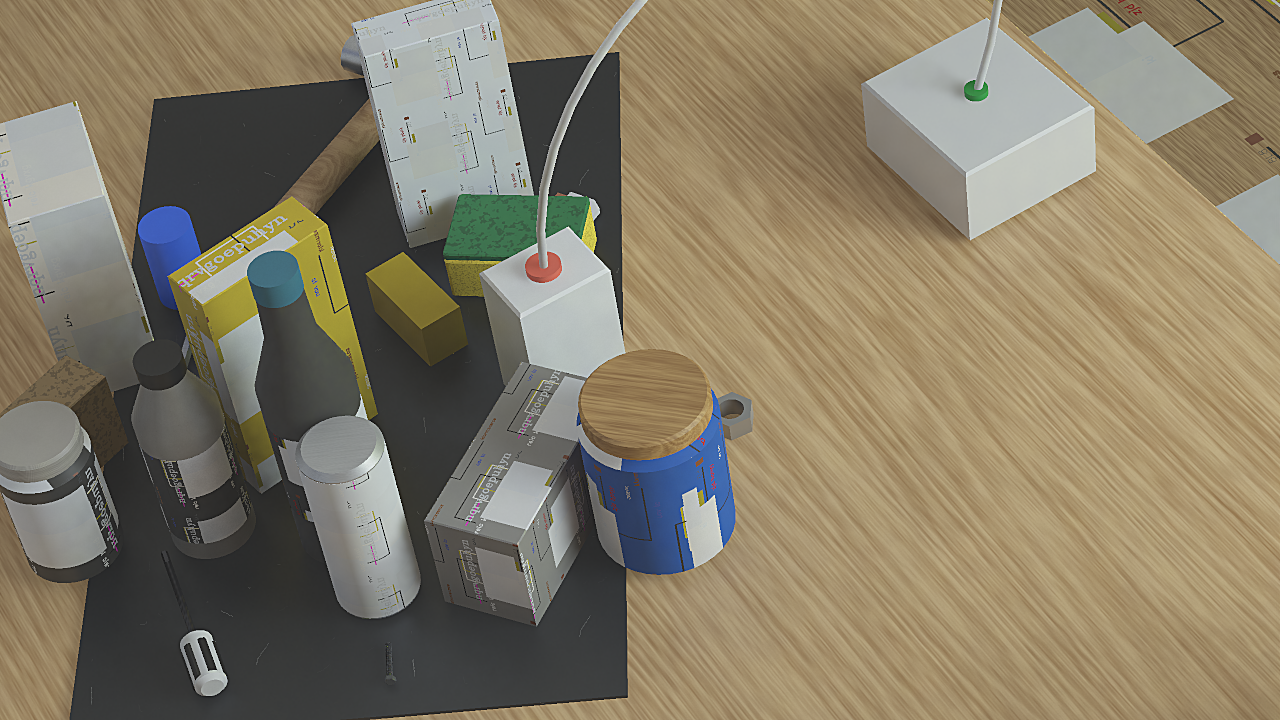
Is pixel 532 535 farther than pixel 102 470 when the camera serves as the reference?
No

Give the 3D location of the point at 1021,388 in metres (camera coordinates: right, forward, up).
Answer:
(0.241, 2.039, -0.018)

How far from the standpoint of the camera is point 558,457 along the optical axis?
193.8 cm

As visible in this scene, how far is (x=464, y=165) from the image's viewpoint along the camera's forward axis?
2154 mm

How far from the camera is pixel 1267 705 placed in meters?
1.848

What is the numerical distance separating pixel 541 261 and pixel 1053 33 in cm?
136.1

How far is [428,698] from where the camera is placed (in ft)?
6.308

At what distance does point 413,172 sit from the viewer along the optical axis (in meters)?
2.145

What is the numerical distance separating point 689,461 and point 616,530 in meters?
0.077

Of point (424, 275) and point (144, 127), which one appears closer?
point (424, 275)

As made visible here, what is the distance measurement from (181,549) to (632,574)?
288mm

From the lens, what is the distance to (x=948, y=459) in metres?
2.006

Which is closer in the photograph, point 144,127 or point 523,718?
point 523,718

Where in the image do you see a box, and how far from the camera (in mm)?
[71,243], 2035 mm

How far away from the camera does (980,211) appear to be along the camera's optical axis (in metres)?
2.117

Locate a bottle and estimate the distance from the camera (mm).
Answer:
(189, 455), 1952 mm

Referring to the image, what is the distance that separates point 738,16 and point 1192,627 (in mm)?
640

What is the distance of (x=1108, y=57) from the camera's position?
3.209m

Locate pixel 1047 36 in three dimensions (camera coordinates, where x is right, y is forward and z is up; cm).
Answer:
(40.9, 324.2, 32.5)
